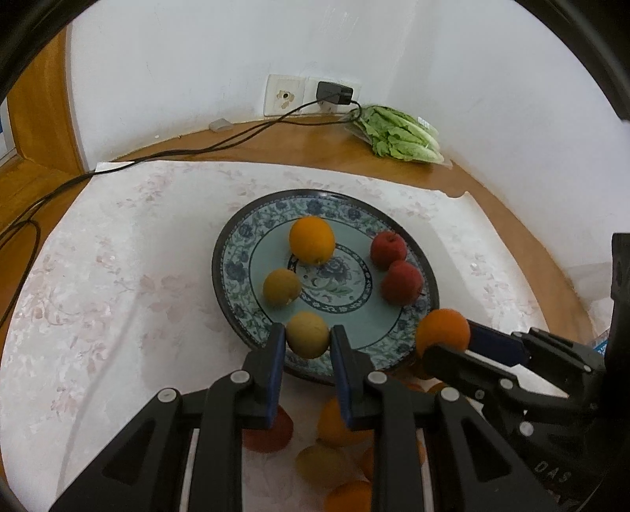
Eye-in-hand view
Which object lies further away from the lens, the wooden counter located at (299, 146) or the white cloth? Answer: the wooden counter
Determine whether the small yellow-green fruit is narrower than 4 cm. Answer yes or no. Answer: yes
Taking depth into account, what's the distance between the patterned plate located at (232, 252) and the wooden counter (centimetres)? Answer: approx. 25.0 cm
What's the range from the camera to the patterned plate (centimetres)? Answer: approx. 17.0 cm
